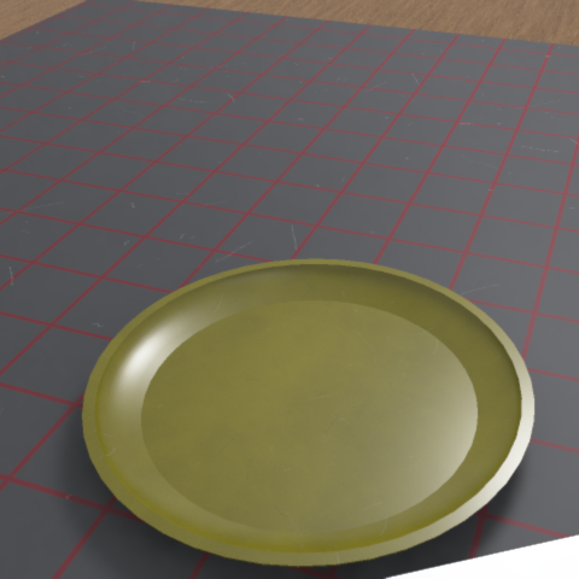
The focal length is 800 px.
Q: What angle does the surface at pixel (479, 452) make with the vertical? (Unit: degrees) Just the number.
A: 66
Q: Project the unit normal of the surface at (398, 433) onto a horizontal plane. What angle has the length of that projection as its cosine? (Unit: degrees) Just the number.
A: 90
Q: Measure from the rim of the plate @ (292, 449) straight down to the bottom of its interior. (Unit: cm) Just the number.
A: 1.1
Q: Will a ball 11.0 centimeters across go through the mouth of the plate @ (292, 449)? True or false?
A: true
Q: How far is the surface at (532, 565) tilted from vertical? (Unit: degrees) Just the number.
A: 90
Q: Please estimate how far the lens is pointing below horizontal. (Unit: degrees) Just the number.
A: 35
